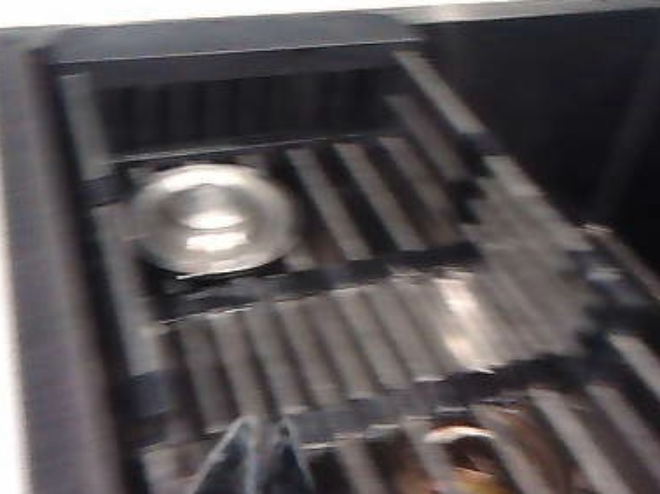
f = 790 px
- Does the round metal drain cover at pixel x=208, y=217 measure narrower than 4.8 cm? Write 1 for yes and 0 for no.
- 0
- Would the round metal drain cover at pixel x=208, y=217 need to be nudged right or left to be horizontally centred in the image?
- right
